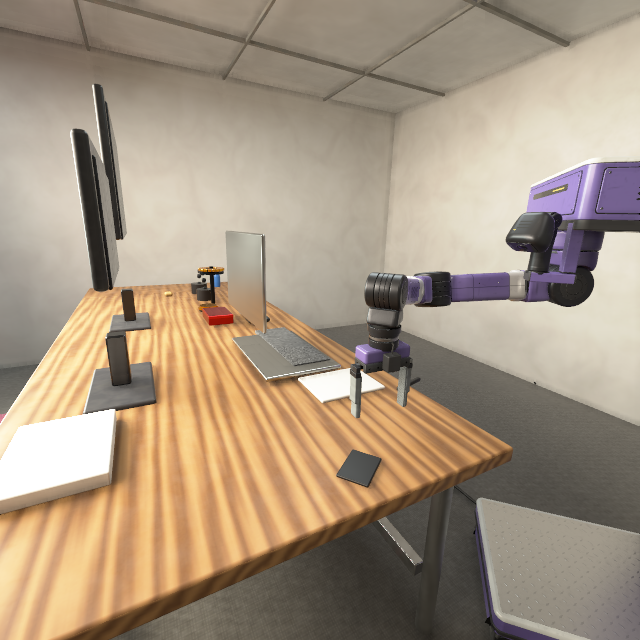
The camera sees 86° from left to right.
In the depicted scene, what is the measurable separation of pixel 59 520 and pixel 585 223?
124.7cm

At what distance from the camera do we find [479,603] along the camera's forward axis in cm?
126.1

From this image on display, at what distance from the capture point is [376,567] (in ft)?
4.54

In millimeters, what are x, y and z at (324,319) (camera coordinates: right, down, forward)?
(60, -7, 4593)

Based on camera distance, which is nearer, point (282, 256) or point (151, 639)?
point (151, 639)

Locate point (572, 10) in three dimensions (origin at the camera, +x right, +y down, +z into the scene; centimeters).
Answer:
(164.6, -201.8, 224.4)

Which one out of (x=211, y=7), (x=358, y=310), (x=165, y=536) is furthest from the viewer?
(x=358, y=310)

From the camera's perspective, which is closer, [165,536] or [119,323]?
[165,536]

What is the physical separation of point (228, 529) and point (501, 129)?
375.4cm

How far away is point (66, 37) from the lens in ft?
9.00

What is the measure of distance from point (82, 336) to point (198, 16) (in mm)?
2345

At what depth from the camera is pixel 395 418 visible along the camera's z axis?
1057 mm

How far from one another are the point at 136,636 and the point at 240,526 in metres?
0.92

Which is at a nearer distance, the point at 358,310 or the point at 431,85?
the point at 431,85

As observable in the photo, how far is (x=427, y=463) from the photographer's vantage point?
2.812 feet

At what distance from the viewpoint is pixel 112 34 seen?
2681 millimetres

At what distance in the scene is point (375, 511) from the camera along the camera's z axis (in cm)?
72.5

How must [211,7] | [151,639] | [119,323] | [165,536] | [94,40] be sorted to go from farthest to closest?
[94,40] > [211,7] > [119,323] > [151,639] > [165,536]

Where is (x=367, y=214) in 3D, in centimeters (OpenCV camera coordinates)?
(62.2, -138.1, 450.5)

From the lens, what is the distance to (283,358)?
1438mm

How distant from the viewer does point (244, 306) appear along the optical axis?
138.3cm

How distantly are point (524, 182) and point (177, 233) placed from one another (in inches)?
129.86

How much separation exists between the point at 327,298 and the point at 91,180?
3.77 m
